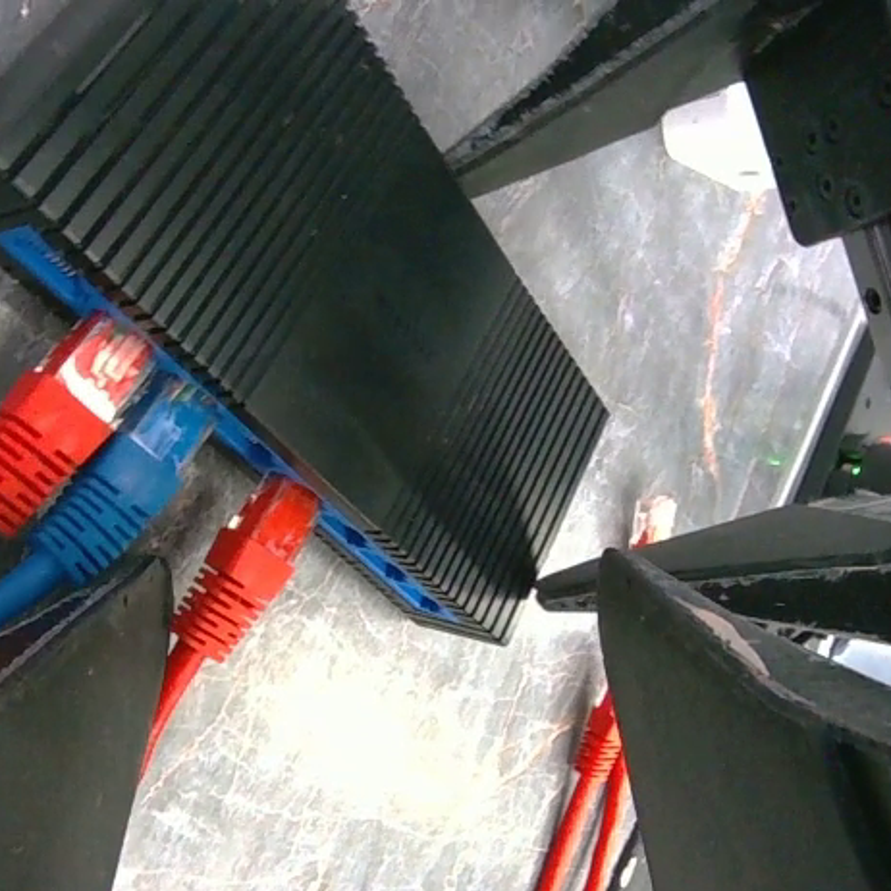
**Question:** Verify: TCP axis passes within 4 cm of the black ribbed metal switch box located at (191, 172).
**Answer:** no

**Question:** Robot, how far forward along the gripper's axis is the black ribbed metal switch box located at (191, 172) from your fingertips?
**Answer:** about 2.9 cm

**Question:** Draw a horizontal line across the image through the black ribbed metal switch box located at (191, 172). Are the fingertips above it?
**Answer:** no

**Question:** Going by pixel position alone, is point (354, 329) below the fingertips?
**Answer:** no

